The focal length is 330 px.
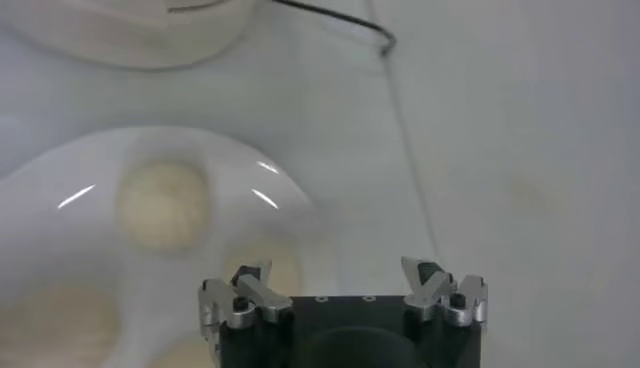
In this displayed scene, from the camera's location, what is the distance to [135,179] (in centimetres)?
29.9

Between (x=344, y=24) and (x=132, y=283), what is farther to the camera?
(x=344, y=24)

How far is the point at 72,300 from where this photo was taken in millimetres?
262

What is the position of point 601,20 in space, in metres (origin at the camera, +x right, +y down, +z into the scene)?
(0.252, -0.153, 0.295)

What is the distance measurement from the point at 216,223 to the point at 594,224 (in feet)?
1.223

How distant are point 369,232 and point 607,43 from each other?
30.1cm

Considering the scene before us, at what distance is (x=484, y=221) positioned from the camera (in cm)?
41.2

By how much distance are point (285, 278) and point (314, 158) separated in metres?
0.149

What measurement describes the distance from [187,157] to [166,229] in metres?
0.072

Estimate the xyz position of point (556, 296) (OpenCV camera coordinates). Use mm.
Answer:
(254, 116, 355)

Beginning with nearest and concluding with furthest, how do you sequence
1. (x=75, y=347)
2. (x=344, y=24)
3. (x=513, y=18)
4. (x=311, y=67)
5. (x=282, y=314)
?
1. (x=282, y=314)
2. (x=75, y=347)
3. (x=513, y=18)
4. (x=311, y=67)
5. (x=344, y=24)

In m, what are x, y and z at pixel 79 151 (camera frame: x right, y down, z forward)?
(-0.206, -0.033, 0.276)

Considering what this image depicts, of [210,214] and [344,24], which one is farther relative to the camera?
[344,24]

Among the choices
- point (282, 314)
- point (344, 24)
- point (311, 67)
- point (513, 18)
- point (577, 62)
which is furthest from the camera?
point (344, 24)

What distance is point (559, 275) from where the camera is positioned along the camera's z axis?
349 millimetres

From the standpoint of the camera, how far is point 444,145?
1.454 feet

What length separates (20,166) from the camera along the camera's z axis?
270 mm

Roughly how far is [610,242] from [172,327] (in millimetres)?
415

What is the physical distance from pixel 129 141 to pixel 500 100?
39.3cm

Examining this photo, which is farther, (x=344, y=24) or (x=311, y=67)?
(x=344, y=24)

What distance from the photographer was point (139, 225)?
0.297m

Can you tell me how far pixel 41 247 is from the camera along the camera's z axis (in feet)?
0.843

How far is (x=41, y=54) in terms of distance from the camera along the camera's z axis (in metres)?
0.297
